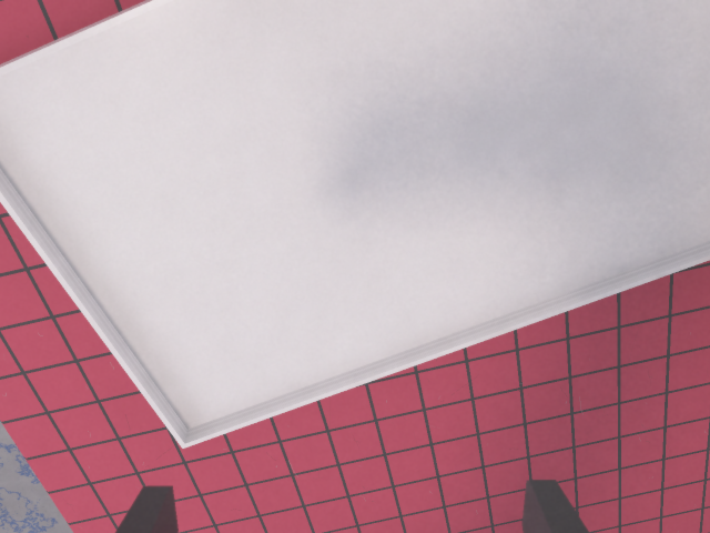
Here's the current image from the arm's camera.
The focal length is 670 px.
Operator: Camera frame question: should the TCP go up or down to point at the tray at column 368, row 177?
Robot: up
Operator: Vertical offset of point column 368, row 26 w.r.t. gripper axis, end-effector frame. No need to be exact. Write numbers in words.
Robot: up: nine centimetres
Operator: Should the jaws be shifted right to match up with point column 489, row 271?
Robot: yes
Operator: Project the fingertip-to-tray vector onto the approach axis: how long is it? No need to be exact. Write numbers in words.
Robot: seventeen centimetres
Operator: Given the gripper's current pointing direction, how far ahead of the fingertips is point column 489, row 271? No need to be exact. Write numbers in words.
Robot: eighteen centimetres
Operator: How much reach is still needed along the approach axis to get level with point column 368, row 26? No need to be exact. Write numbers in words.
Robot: sixteen centimetres
